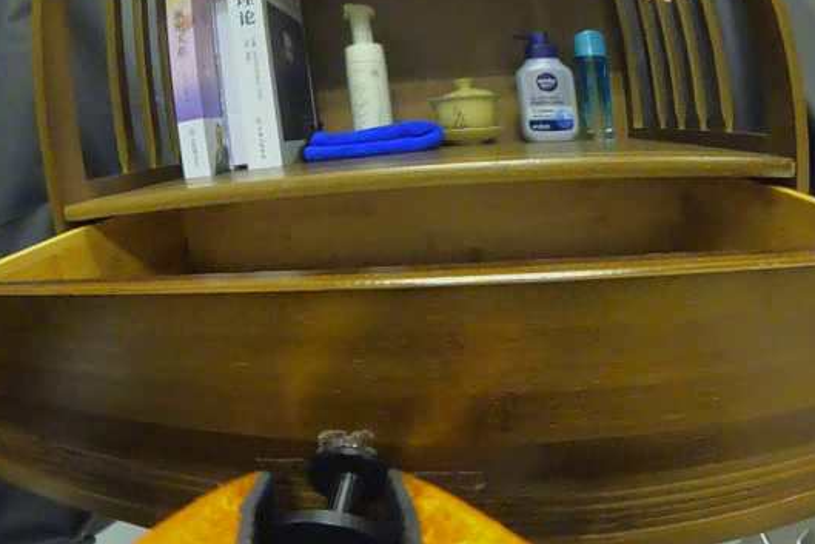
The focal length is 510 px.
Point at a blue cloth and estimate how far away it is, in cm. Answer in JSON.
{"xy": [399, 136], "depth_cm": 47.3}
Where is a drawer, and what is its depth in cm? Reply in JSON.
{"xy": [646, 356], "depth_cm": 11.8}
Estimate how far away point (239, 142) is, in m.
0.491
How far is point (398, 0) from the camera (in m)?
0.560
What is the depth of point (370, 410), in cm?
14.1
